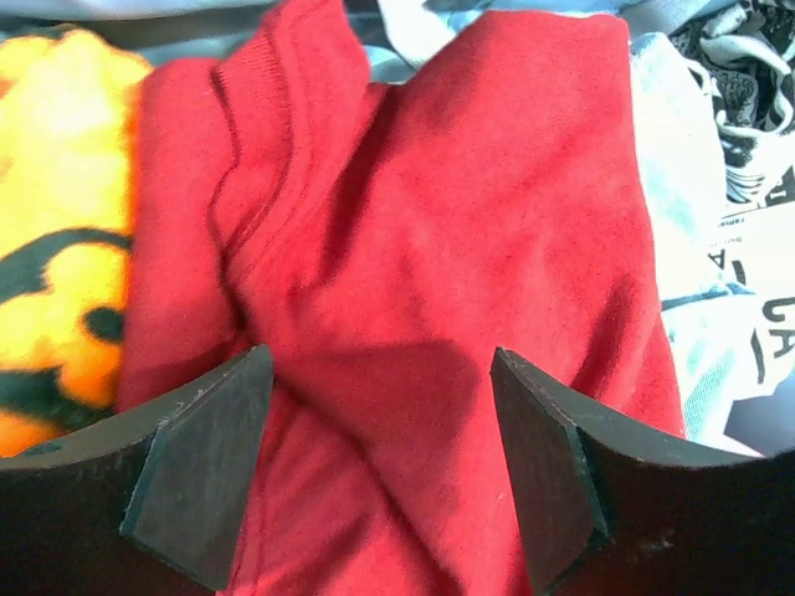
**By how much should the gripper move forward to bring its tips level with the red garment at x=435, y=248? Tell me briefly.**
Close to 28 millimetres.

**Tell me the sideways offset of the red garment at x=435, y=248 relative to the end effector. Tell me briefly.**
For the red garment at x=435, y=248: 17 millimetres right.

